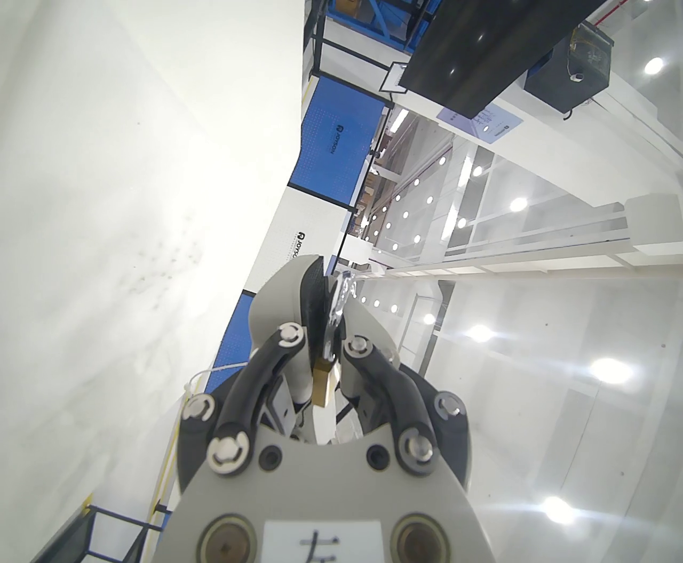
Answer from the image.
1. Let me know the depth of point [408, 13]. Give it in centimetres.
172.3 centimetres
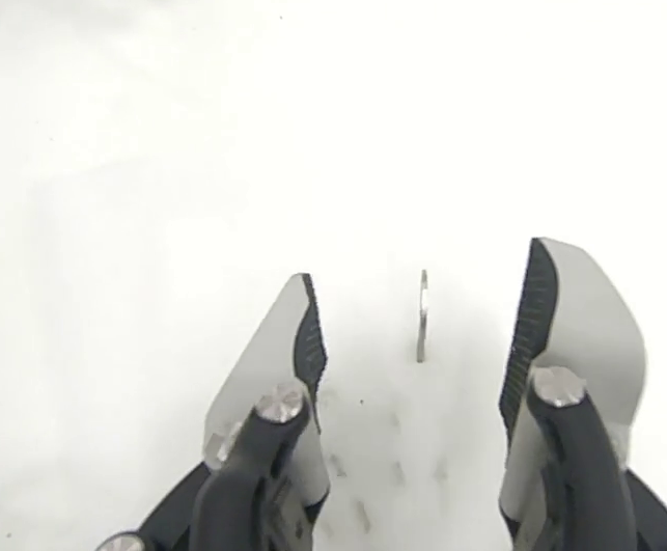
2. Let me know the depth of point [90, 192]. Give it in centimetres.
17.6 centimetres
